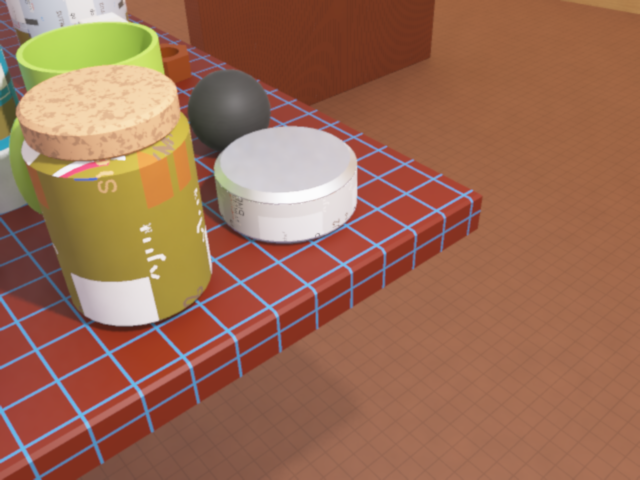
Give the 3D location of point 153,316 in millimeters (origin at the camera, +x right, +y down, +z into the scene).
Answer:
(-81, 37, 321)

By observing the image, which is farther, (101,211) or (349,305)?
(349,305)

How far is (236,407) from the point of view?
3.665 ft

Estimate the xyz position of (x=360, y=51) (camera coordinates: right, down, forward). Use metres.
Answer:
(0.126, -0.588, 2.049)

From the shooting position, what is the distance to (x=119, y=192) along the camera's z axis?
0.908 feet

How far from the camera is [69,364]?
1.019 ft

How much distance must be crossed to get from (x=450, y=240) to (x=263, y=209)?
0.418 ft

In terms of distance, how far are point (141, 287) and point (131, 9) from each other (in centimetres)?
275.8

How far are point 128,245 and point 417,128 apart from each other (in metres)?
1.67

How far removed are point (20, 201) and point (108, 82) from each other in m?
0.16

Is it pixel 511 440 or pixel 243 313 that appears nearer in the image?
pixel 243 313

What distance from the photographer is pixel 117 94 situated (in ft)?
0.94

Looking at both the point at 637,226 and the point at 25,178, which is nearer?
the point at 25,178

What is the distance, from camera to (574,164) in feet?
5.62

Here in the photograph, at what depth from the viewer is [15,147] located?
329 mm

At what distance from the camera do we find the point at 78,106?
0.28 metres

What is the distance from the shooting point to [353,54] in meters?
2.04

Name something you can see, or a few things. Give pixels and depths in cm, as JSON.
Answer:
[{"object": "ball", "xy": [227, 108], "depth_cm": 42.5}, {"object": "can", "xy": [286, 184], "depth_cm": 36.6}]
